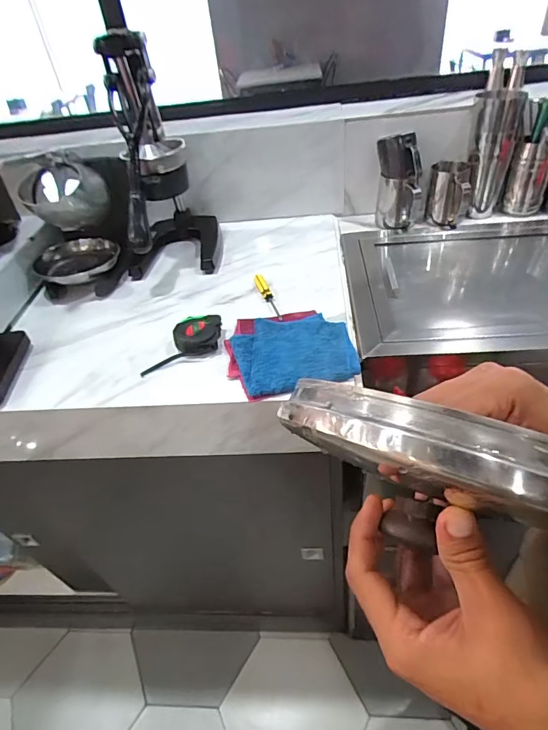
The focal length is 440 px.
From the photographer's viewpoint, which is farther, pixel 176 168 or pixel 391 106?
pixel 391 106

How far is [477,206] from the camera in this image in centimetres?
93.2

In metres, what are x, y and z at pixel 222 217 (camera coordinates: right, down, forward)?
(-0.118, -0.334, 0.991)

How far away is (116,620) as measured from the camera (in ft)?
4.071

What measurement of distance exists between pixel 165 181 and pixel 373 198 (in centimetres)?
46.2

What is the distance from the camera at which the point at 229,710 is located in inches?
43.91

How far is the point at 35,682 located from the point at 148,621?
0.319 m

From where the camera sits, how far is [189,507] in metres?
0.992

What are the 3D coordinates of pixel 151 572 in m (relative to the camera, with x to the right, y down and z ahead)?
(-0.316, 0.537, 1.128)

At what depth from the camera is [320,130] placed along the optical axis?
87.4 cm

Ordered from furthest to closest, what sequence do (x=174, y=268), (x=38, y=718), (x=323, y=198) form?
(x=38, y=718) → (x=323, y=198) → (x=174, y=268)

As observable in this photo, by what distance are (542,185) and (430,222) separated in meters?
0.214

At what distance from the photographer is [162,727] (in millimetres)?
1086

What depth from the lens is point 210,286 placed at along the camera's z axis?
812 mm

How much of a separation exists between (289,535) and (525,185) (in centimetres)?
87.8

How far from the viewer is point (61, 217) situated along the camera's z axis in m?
0.756

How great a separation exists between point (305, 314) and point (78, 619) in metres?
1.150

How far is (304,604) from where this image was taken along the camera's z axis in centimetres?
118.1

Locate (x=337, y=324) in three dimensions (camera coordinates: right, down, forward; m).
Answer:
(0.101, -0.064, 0.690)

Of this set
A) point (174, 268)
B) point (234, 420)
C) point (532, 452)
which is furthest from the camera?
point (174, 268)

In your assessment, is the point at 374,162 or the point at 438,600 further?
the point at 374,162

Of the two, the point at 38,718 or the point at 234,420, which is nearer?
the point at 234,420
